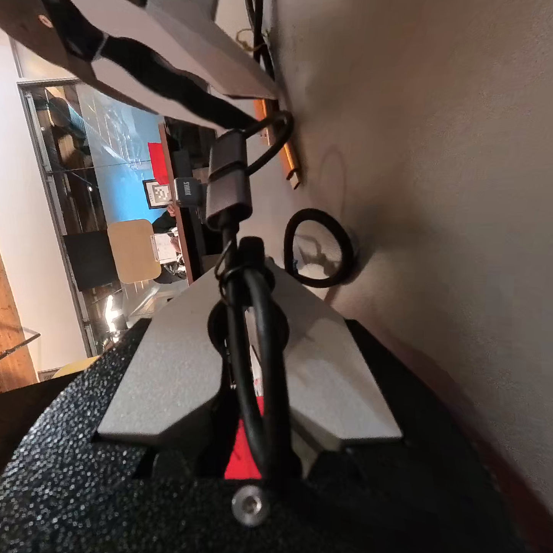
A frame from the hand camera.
Between the point at 402,118 and the point at 291,93, how far is it?
1) 2.1 in
2) 3.7 in
3) 0.7 in
4) 1.2 in
2)
Need depth of the point at 234,74 from the camera.
1) 12.0 in
2) 5.8 in
3) 2.8 in
4) 25.0 in
2)
Please tell me the depth of the point at 315,393 as seen from the camera.
1) 23.6 in
2) 11.7 in
3) 5.8 in
4) 2.8 in
4)
Looking at this photo, is the point at 402,118 or the point at 291,93 farther from where the picture was taken?
1) the point at 402,118
2) the point at 291,93
2)
